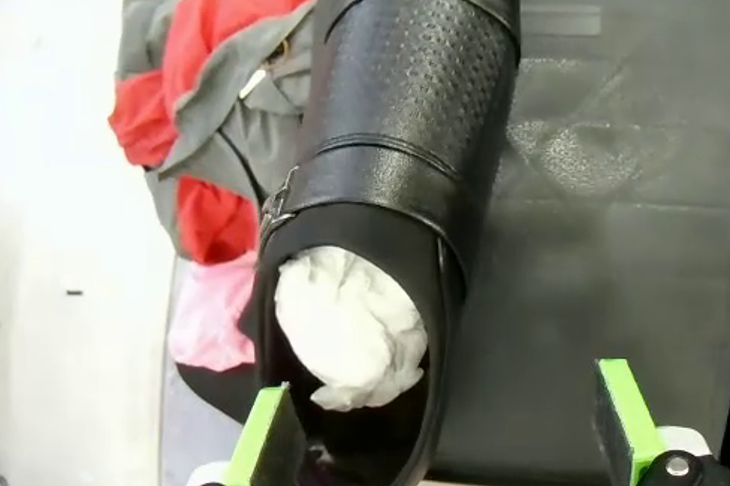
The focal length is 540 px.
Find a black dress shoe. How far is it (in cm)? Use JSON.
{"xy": [389, 184], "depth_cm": 16.9}
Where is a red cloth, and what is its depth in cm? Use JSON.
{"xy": [216, 219], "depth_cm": 69.9}
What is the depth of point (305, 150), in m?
0.191
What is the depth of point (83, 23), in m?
1.750
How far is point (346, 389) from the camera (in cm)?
20.4
